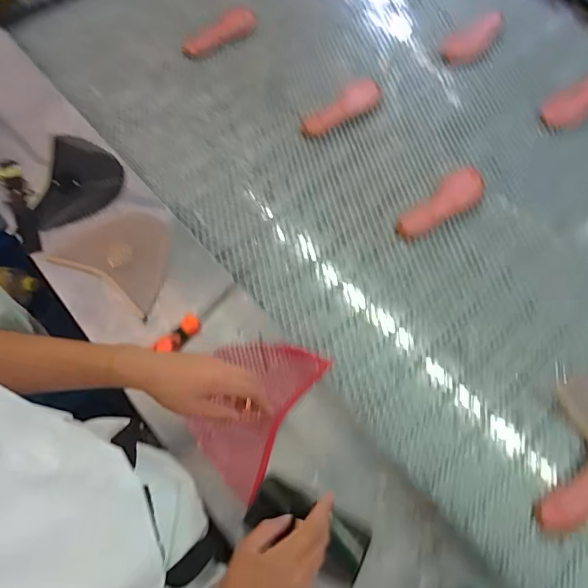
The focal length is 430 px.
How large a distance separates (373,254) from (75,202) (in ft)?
1.89

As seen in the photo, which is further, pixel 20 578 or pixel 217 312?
pixel 217 312

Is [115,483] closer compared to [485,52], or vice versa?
[115,483]

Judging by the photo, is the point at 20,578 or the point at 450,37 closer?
the point at 20,578

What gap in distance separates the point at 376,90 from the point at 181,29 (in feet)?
1.79

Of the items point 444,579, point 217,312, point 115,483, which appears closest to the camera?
point 115,483

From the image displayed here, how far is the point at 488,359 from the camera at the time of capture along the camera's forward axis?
702mm

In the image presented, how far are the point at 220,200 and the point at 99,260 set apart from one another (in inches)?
9.86

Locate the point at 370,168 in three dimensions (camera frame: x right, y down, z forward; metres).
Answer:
(0.161, -0.264, 0.885)

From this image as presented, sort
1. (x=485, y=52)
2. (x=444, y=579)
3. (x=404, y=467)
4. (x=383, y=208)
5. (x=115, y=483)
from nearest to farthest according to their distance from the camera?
(x=115, y=483) < (x=444, y=579) < (x=404, y=467) < (x=383, y=208) < (x=485, y=52)

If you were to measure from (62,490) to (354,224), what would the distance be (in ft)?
2.14

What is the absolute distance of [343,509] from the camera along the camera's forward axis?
58.6 cm

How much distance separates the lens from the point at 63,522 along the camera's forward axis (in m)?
0.30

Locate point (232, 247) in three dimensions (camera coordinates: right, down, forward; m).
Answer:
(-0.116, -0.088, 0.805)

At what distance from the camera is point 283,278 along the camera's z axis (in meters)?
0.79

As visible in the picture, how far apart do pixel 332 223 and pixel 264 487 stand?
48.7cm

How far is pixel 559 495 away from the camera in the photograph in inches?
24.20

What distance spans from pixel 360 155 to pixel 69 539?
81.2 cm

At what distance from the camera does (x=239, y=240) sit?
81.3 centimetres

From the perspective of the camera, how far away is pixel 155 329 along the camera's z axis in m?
0.74

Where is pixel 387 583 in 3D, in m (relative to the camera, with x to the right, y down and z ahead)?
(0.120, 0.369, 0.546)

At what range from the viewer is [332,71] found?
0.99 meters

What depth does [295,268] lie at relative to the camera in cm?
79.6
